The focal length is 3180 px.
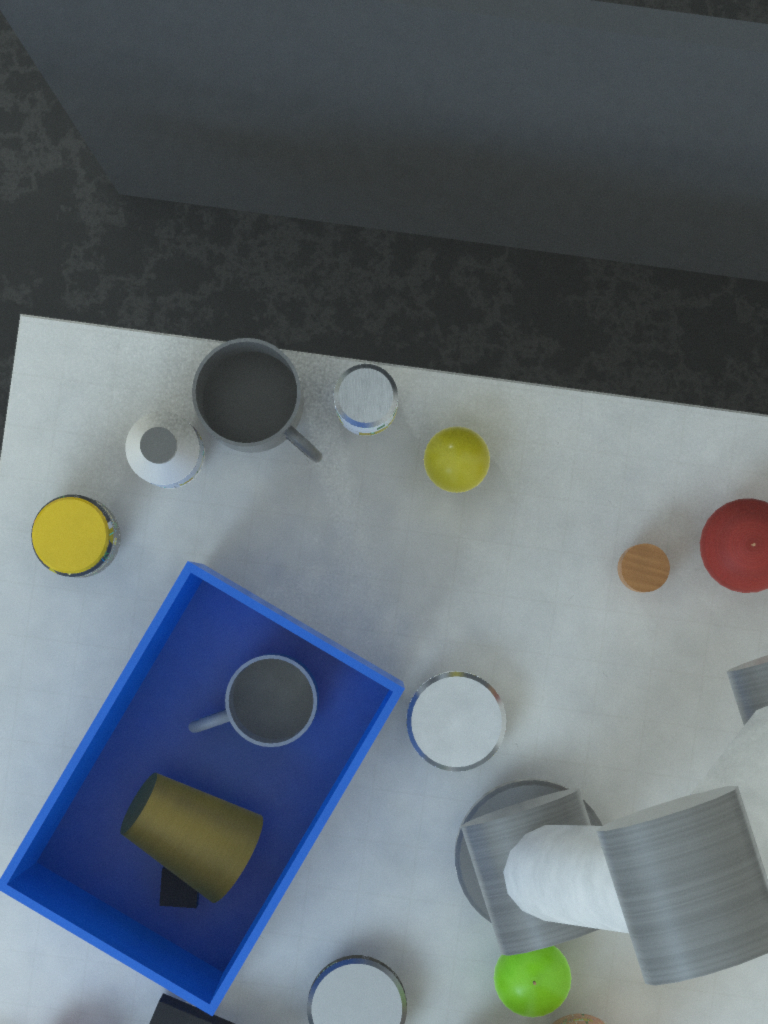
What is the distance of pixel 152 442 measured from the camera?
2.602 meters

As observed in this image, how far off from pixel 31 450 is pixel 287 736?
0.331 metres

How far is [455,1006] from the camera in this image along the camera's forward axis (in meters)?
2.734

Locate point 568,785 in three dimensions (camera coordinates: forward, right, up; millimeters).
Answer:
(2739, 159, -235)

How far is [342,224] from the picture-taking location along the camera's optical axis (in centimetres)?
356.5

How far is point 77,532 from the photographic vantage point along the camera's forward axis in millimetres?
2648

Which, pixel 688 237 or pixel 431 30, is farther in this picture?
pixel 688 237

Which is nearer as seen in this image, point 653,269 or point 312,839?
point 312,839

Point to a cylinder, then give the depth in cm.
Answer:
[643,568], 270.2 cm

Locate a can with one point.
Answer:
(366, 399)

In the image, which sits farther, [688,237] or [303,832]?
[688,237]

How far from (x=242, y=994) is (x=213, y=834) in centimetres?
17.8

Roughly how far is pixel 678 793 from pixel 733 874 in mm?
628

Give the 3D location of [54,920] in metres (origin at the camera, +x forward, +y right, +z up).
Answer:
(2.517, -0.261, -0.323)

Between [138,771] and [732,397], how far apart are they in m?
1.078

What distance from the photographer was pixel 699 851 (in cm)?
210.5

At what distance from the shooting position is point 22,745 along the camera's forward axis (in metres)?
2.740

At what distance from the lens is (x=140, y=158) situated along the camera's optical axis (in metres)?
3.231

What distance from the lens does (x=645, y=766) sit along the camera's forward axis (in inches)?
107.87
